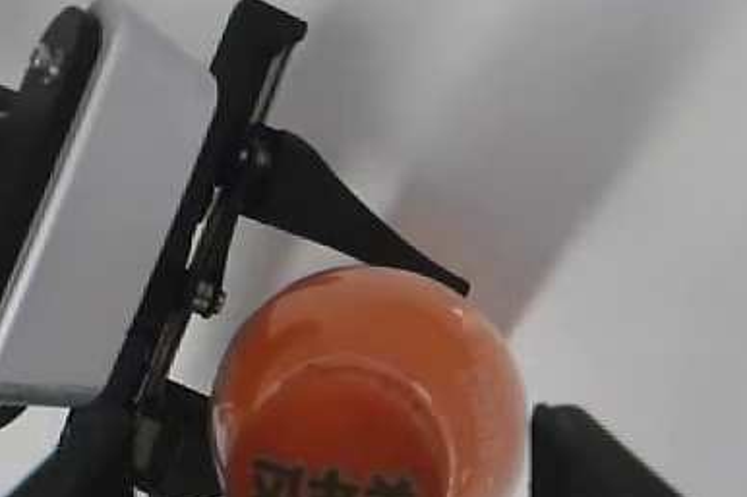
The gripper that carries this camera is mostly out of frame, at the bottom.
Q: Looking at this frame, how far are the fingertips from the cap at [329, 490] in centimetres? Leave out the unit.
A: 0.2
